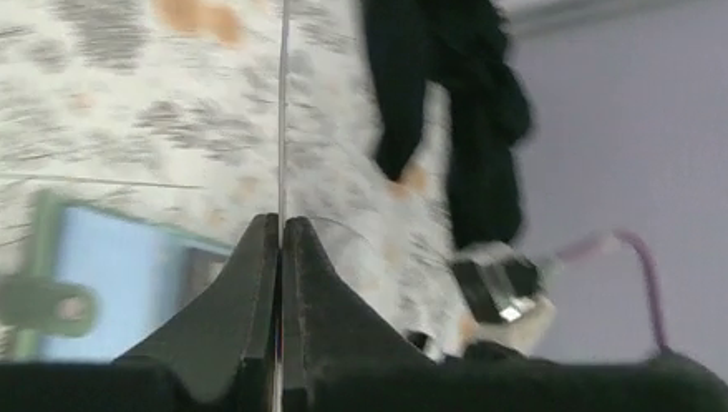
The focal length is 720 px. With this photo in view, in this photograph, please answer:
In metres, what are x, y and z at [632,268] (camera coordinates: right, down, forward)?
(0.279, 0.063, 0.787)

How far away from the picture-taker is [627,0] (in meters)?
0.81

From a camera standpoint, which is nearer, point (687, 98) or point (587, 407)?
point (587, 407)

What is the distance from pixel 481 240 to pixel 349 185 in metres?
0.19

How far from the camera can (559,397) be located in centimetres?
3.5

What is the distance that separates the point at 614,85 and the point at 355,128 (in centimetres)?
39.4

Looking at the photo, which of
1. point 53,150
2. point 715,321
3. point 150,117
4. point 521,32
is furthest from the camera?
point 521,32

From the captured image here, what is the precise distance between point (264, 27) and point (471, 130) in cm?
28.9

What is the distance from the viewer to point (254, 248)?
4.73 inches

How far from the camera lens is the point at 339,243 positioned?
0.52 m

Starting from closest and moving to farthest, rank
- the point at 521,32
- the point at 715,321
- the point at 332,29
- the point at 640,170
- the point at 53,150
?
the point at 53,150
the point at 332,29
the point at 715,321
the point at 640,170
the point at 521,32

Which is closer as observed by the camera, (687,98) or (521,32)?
(687,98)

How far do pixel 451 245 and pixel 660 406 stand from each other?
2.135ft

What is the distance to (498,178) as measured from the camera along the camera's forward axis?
705mm

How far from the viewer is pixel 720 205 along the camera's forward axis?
751 mm

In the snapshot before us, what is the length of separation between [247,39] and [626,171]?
503mm

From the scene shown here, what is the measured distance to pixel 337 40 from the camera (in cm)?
54.9

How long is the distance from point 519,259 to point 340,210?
0.16 m

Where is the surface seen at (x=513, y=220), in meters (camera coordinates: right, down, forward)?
(0.143, 0.012, 0.719)

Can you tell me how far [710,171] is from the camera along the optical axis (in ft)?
2.49

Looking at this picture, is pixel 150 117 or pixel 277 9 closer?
pixel 150 117

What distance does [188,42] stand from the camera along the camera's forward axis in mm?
405

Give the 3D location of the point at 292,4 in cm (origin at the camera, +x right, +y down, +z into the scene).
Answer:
(-5.2, -14.5, 50.1)
